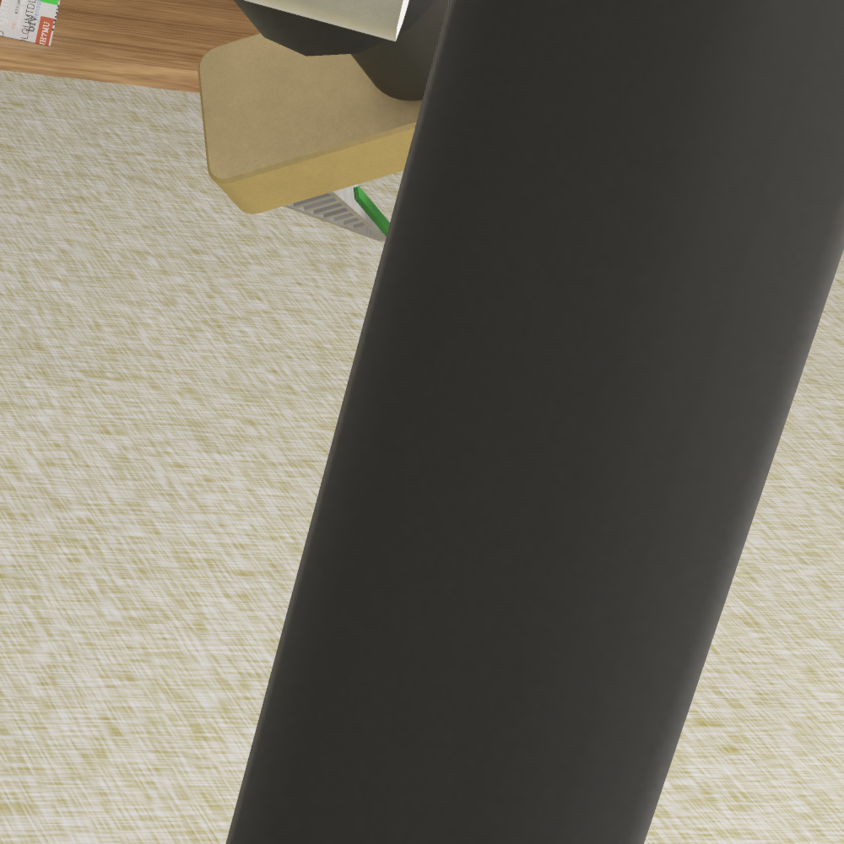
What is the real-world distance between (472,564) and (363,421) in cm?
3.3

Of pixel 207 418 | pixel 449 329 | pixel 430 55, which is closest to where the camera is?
pixel 449 329

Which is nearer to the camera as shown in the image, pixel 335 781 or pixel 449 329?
pixel 449 329

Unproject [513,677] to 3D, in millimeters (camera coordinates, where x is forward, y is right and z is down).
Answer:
(527, 16, 44)

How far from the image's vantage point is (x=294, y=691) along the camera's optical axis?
55.6 centimetres

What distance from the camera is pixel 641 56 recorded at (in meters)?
0.480

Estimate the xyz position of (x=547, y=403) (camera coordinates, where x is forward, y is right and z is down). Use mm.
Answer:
(506, 21, -3)

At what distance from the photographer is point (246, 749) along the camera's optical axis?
1.298m

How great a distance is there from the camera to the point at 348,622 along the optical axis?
0.538m

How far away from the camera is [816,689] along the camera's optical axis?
150.0cm

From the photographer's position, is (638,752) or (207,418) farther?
(207,418)

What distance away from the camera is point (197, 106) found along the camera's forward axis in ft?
6.977

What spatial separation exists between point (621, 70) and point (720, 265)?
3.7 centimetres

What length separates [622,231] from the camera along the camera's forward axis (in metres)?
0.492

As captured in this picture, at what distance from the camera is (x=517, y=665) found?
0.526m

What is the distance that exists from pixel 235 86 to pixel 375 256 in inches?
35.99

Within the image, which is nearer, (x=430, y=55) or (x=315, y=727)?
(x=315, y=727)

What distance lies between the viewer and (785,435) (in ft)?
5.969

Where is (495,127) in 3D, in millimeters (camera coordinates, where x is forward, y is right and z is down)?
(496, 12, -47)

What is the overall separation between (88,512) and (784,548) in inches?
15.76

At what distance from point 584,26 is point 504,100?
2.0cm

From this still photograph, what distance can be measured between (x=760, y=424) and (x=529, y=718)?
65mm

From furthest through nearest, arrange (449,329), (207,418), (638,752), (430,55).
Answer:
1. (207,418)
2. (430,55)
3. (638,752)
4. (449,329)
